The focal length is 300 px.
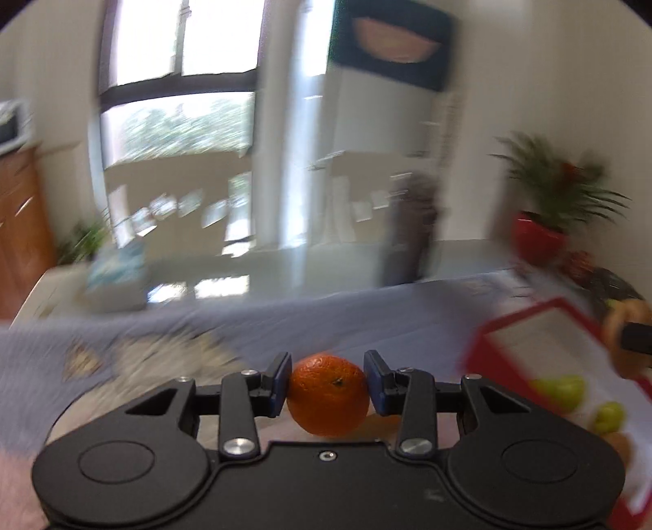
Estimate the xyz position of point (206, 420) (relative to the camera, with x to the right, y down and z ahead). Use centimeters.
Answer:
(-11.0, 12.3, 24.0)

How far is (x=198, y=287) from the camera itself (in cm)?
45.1

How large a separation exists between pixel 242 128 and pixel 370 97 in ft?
3.14

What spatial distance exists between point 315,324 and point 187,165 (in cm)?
46.7

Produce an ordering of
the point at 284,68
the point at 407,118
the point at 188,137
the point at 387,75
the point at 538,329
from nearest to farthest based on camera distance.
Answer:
the point at 538,329
the point at 387,75
the point at 407,118
the point at 284,68
the point at 188,137

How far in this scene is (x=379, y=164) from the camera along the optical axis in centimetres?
70.8

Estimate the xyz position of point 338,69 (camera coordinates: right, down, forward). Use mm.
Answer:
(37, -782, 900)

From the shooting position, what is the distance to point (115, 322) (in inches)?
12.05

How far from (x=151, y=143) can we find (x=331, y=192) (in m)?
1.47

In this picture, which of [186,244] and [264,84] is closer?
[186,244]

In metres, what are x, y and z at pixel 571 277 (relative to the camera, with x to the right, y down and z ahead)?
(0.611, -0.018, 0.582)

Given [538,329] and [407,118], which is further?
[407,118]

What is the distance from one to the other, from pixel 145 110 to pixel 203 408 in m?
1.94

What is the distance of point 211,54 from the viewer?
1.26 metres

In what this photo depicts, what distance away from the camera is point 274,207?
1.91 metres

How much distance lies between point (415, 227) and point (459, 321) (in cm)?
14.9

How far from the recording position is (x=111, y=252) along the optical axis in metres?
0.41

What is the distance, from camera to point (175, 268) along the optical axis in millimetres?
486

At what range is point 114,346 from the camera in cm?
28.1

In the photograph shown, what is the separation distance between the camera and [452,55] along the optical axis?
906 mm

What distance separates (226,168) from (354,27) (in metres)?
0.75

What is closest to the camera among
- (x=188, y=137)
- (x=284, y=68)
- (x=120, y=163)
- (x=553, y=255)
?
(x=120, y=163)

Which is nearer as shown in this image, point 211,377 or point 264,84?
point 211,377
